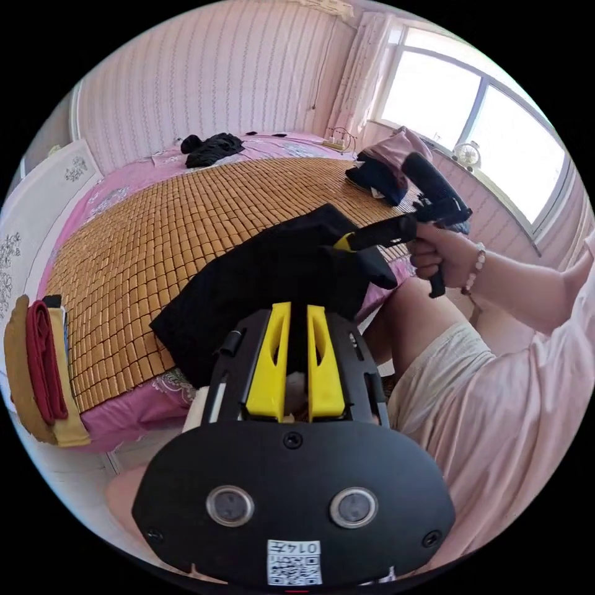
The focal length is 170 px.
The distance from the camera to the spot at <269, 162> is 27in.
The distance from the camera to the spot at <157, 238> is 14in.
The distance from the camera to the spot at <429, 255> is 8in.
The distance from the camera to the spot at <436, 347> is 9in.
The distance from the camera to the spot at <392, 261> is 17in.
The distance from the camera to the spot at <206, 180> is 21in.
